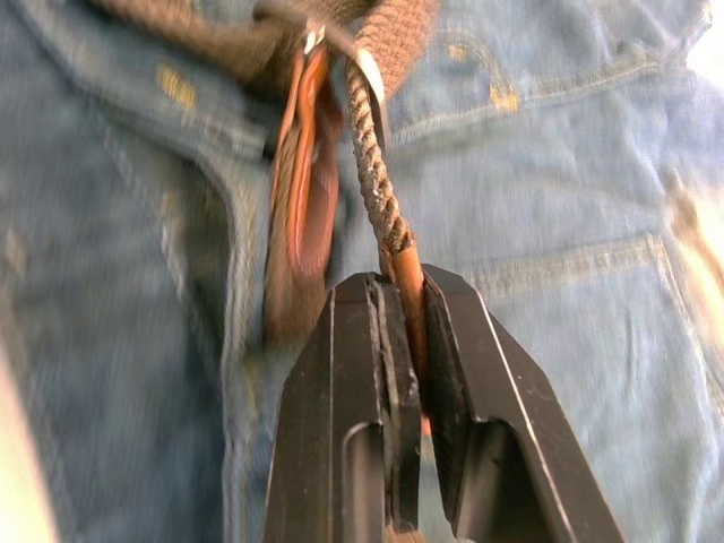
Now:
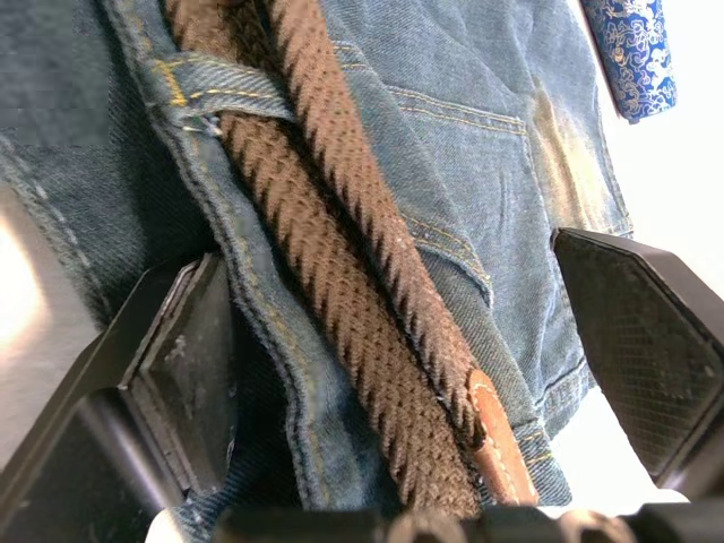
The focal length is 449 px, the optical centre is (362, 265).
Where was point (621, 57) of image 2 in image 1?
out of view
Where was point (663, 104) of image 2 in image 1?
out of view
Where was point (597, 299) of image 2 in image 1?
on the gripper
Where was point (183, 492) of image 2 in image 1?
on the gripper
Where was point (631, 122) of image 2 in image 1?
out of view
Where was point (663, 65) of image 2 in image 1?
out of view
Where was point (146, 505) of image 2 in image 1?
on the gripper
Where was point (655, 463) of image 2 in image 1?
on the gripper
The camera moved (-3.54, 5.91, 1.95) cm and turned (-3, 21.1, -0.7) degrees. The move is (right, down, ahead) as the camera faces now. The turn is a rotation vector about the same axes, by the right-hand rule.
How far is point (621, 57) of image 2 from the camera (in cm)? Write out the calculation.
In image 1: out of view, so can't triangulate
Depth ≈ 50.9 cm
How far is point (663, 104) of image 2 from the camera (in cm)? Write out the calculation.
In image 1: out of view, so can't triangulate
Depth ≈ 51.4 cm
